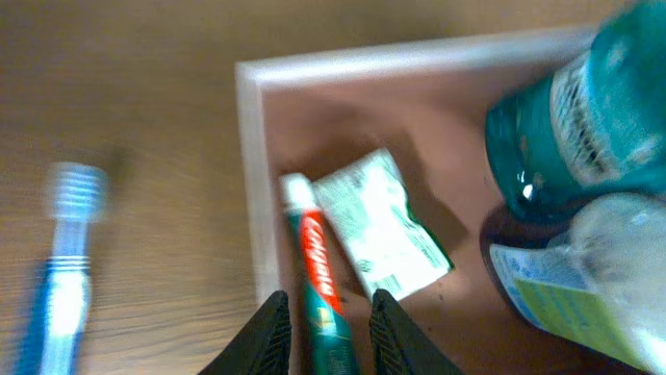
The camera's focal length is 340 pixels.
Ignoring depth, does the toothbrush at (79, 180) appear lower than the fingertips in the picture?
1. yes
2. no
2
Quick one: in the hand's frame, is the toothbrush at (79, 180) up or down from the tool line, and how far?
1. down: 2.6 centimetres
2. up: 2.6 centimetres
1
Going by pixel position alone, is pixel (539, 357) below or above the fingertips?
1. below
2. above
1
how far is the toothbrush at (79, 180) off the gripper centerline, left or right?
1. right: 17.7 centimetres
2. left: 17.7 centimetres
2
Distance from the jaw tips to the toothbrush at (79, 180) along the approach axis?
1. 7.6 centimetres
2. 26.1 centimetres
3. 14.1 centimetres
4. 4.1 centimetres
3
